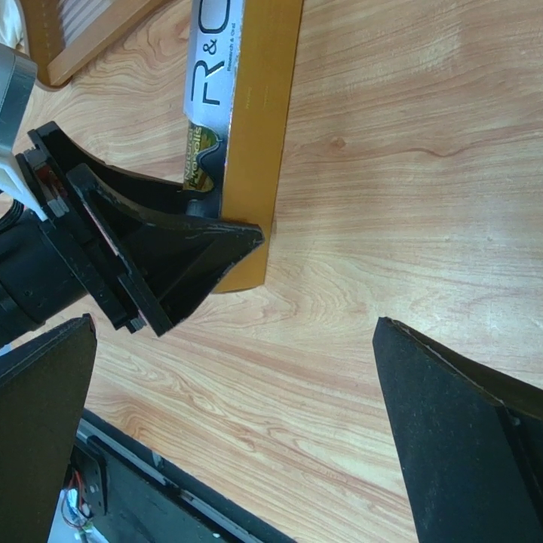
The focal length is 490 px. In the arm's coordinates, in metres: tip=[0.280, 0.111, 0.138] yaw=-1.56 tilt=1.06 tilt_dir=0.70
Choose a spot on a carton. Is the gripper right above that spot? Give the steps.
Carton: pixel (262, 113)
Going straight down, the gripper lands at: (433, 279)
Gap right in the picture ≈ -0.091 m
Gap up in the picture ≈ 0.086 m
Picture right, in the arm's axes = (cos(yaw), sin(yaw)) = (cos(-1.56), sin(-1.56)) = (0.011, -1.000)
Picture up, in the arm's axes = (-sin(yaw), cos(yaw)) = (1.000, 0.011)
Move = gap right · picture right + gap up · picture up = -0.091 · (0.011, -1.000) + 0.086 · (1.000, 0.011) = (0.085, 0.092) m
Goal = tip + move = (0.280, 0.111) + (0.085, 0.092) = (0.365, 0.203) m
Distance to move = √(0.085² + 0.092²) = 0.125 m
Lined up (within 0.02 m)? 0.125 ≥ 0.02, so no
